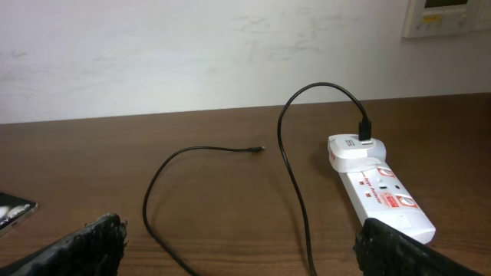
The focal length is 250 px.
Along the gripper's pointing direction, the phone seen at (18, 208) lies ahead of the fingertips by 21.1 cm.
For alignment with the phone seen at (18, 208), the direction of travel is left.
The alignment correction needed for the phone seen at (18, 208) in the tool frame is 33.0 cm left and 17.3 cm down.
